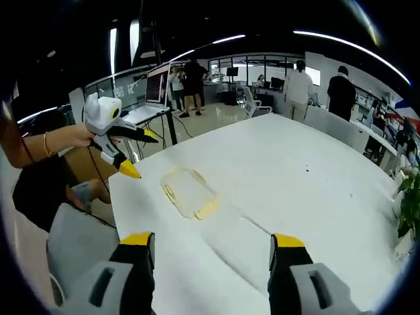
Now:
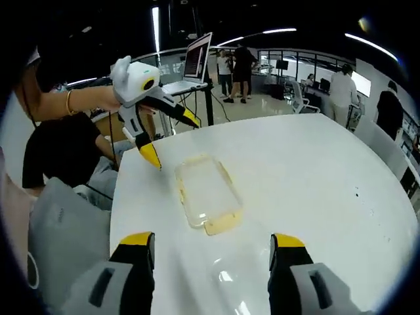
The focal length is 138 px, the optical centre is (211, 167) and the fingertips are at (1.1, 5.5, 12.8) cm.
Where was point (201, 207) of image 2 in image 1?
[188, 203]
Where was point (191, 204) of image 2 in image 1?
[181, 202]
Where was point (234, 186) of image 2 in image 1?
[210, 185]
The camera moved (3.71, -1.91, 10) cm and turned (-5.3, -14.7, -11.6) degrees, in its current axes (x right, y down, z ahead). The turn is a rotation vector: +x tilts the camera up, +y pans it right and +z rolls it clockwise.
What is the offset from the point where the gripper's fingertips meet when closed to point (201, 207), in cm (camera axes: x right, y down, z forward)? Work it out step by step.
In image 1: (188, 203)
Lens distortion: small
With the camera's turn undone = (188, 203) rotated by (5.3, 14.7, 11.6) degrees = (218, 188)
Shift in y = 188 − 207 = -19 px
Pixels from centre = 188 − 167 = 21 px
Depth = (focal length × move down − pixels from centre × move ahead) / shift = (138 × (-1.91) − 21 × 10) / (-19) = (-263.58 − 210) / (-19) = -473.58 / (-19) = 24.9 cm
Right of the camera ≈ -1.9 cm
Down from the camera ≈ 7.4 cm
Offset = (right, down, depth) − fingertips = (-1.9, 7.4, 24.9) − (1.1, 5.5, 12.8) = (-3.0, 1.9, 12.1) cm
Between the fingers? no
